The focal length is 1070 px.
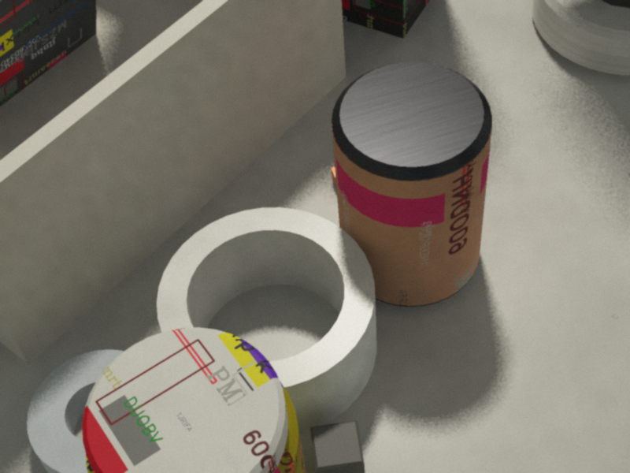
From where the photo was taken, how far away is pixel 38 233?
506 mm

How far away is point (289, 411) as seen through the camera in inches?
15.03

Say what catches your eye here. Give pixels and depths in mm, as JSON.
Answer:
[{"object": "cube", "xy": [338, 448], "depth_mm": 488}]

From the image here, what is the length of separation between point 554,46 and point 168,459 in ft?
1.34

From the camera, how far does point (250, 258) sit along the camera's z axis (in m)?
0.55

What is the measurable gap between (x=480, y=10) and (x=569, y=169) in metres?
0.14

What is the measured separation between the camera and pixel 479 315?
0.55 meters

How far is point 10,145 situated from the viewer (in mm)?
642

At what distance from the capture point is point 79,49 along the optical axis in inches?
27.14

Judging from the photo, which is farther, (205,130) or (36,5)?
(36,5)

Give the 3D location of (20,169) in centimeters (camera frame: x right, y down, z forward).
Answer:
(-13.1, -3.0, 47.4)

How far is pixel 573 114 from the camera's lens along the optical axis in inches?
24.85

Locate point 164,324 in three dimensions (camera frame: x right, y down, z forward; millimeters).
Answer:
(-71, 41, 503)

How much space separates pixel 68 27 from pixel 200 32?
0.554ft

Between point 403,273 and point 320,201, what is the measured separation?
93 mm

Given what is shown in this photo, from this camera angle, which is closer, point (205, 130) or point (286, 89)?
point (205, 130)

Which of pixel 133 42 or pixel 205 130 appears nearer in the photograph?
pixel 205 130

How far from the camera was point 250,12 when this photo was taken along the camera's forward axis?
551 mm
